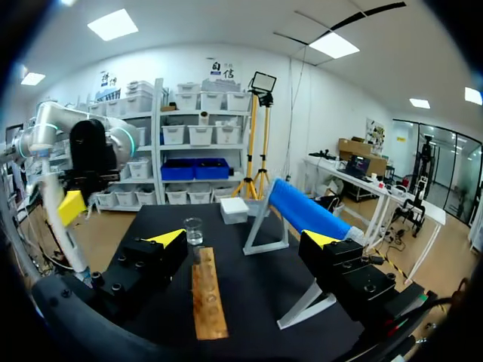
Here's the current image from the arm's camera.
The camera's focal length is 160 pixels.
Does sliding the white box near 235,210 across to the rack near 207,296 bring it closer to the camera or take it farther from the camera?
closer
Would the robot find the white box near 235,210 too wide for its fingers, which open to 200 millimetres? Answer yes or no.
no
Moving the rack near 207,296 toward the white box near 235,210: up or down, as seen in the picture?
up
